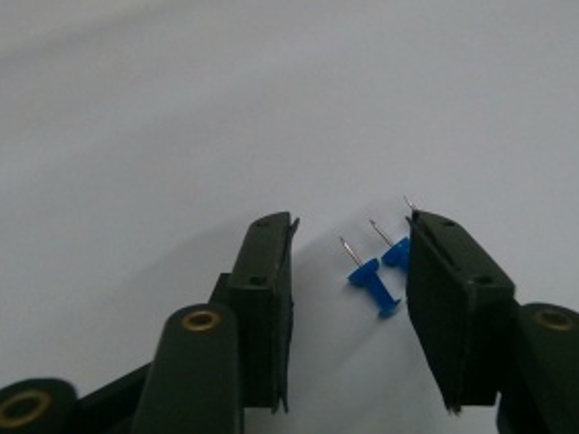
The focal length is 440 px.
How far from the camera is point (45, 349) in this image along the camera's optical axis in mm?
102

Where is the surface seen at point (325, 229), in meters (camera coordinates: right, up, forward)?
(0.010, -0.003, 0.124)

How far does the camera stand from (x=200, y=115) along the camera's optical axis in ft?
0.459

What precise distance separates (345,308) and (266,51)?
0.095m

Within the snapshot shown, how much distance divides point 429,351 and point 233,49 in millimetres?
120

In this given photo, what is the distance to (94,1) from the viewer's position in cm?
16.1

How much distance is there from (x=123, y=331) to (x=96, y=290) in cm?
1.3

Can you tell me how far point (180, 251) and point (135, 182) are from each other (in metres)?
0.026

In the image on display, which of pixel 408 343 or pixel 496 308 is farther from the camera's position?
pixel 408 343

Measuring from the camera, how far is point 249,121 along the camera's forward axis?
14.0cm

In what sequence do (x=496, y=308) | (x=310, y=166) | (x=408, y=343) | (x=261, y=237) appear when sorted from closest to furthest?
(x=496, y=308) → (x=261, y=237) → (x=408, y=343) → (x=310, y=166)

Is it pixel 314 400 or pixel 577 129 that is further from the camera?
pixel 577 129

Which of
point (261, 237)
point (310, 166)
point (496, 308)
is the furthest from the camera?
point (310, 166)

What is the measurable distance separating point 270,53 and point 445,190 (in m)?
0.077

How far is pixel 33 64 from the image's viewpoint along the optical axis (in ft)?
0.471

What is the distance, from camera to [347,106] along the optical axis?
0.483ft

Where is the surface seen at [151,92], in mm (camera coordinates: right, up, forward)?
(-44, 39, 143)

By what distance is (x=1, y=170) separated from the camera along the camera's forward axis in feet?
0.406

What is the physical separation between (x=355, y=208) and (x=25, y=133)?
9.8 cm

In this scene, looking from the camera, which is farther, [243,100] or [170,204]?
[243,100]

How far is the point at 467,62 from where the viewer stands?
16.5 cm

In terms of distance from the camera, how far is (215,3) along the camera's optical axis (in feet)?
0.547

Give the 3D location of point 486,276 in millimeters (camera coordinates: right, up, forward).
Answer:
(32, -10, 70)
